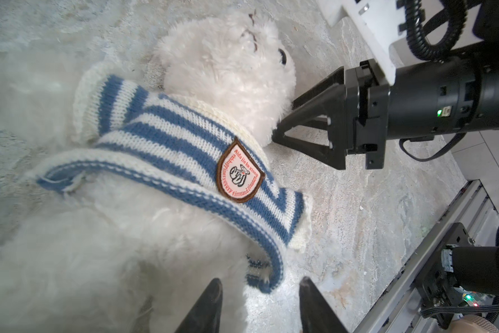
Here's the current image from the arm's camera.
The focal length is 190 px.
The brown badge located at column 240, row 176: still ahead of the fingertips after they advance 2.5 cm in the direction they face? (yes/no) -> yes
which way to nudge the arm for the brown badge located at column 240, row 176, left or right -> I'm going with left.
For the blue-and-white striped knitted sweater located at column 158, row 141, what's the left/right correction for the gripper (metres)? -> Just about 0.059 m to the left.
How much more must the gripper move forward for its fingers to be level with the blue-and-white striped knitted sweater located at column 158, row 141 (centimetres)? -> About 4.9 cm along the axis.
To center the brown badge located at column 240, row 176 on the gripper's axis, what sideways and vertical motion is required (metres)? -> The gripper should go 0.012 m to the left and 0.034 m up.
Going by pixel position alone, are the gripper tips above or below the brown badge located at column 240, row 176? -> The gripper tips appear below the brown badge located at column 240, row 176 in the frame.
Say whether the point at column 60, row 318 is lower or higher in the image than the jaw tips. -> The point at column 60, row 318 is lower in the image.
